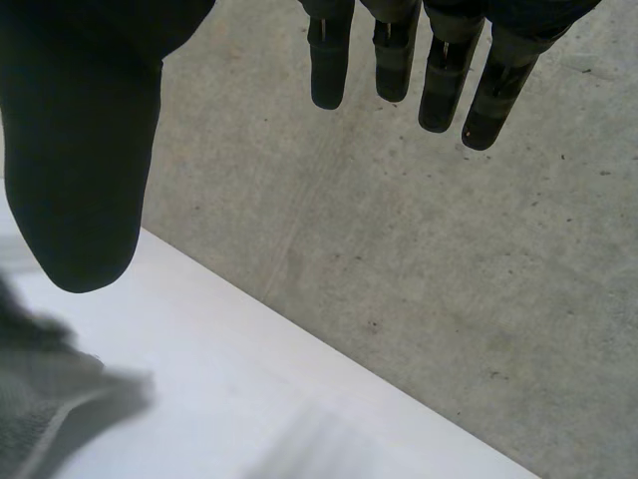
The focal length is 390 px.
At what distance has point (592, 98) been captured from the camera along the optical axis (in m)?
0.548

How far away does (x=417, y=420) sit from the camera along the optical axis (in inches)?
24.10

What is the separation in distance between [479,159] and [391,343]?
33.5 cm

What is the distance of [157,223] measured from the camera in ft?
2.761

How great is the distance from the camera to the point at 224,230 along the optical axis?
0.781 meters

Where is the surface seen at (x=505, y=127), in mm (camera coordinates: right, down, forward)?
(288, -165, 590)

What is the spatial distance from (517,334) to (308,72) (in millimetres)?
558

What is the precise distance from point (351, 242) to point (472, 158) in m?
0.238

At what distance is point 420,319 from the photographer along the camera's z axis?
2.141 feet

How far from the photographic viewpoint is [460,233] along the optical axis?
2.043 feet

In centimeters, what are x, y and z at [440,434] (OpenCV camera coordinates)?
(19.3, 30.7, 60.4)

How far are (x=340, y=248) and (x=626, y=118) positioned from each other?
0.456 meters

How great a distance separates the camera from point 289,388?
55.9 cm

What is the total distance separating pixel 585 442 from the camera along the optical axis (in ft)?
1.890

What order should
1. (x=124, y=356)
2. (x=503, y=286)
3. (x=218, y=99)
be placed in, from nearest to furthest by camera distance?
(x=124, y=356), (x=503, y=286), (x=218, y=99)

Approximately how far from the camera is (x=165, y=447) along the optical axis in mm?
398

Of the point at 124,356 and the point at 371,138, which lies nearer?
the point at 124,356

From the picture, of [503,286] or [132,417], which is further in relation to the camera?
[503,286]

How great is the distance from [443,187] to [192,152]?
493mm

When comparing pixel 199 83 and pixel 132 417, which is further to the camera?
pixel 199 83

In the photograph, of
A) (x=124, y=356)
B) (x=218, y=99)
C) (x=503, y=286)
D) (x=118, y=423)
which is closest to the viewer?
(x=118, y=423)

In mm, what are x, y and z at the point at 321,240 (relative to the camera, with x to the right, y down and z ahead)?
(11, 8, 708)

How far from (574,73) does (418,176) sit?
0.845ft
